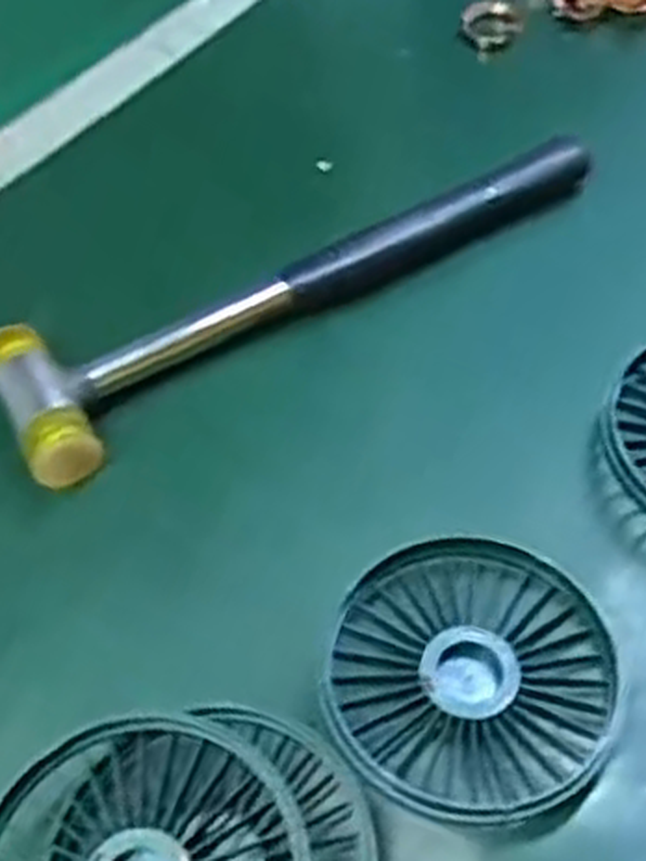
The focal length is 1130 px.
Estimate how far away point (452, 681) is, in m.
0.329
